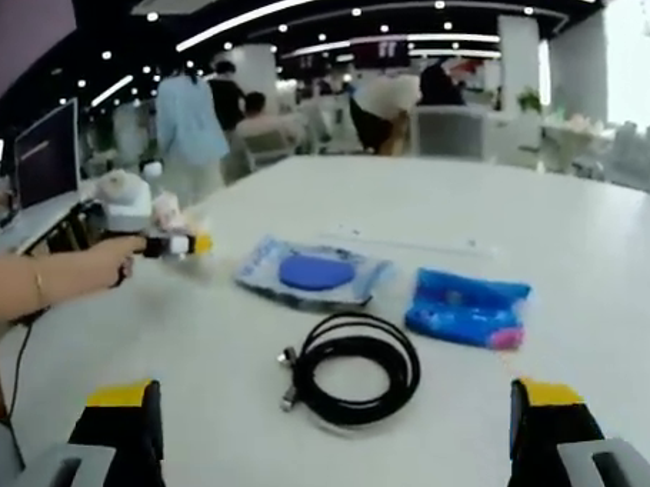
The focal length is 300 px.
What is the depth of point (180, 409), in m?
0.230
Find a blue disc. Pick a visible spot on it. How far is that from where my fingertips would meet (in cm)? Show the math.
Where the fingertips would meet: pixel (357, 376), depth ≈ 12.8 cm
Blue disc: pixel (313, 273), depth ≈ 39.2 cm
Ahead = object depth - fingertip depth = 39.2 - 12.8 = 26.4 cm
Right of the fingertips ≈ -3.6 cm
Down from the fingertips ≈ -2.8 cm
Total distance = √(ahead² + right² + down²) = √(26.4² + (-3.6)² + (-2.8)²) = 26.8 cm
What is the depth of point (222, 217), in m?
0.651
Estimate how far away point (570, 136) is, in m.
2.194
